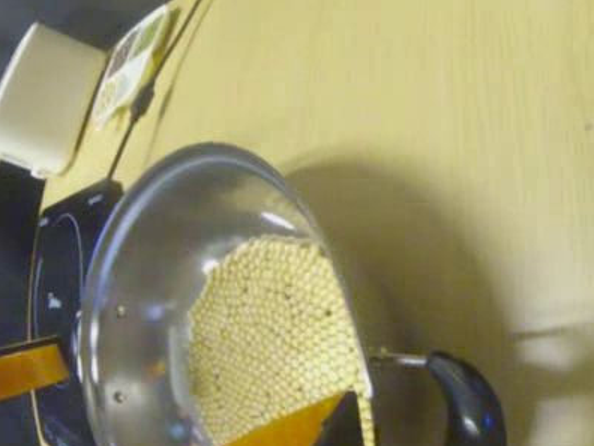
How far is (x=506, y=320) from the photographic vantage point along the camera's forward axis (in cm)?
19.2

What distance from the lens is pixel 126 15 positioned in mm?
634

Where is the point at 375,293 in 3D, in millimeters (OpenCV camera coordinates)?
(33, 34, 201)

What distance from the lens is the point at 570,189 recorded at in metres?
0.18

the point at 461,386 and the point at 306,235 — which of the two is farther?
the point at 306,235

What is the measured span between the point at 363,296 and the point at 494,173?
0.10 metres

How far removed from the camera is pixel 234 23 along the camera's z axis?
441 mm

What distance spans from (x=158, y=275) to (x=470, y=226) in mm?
224

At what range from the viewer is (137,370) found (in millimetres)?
337

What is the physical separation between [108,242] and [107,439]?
158 millimetres

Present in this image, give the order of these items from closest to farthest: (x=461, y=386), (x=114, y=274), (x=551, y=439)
(x=461, y=386) < (x=551, y=439) < (x=114, y=274)

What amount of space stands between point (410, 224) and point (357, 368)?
90 mm

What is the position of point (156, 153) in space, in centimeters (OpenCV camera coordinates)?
(-14.9, -7.5, 47.9)

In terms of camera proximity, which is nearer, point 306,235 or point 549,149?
point 549,149

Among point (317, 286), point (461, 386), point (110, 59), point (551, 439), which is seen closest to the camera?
point (461, 386)

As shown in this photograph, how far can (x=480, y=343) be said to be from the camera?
7.83 inches

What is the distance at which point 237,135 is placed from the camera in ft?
1.23

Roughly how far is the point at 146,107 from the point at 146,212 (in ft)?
0.75

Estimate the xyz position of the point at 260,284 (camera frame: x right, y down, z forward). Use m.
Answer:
(-0.025, 0.044, 0.308)

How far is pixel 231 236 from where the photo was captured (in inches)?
12.54

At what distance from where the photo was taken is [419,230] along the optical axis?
0.23 metres

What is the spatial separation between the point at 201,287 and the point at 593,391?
0.27 metres

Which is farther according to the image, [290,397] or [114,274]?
[114,274]
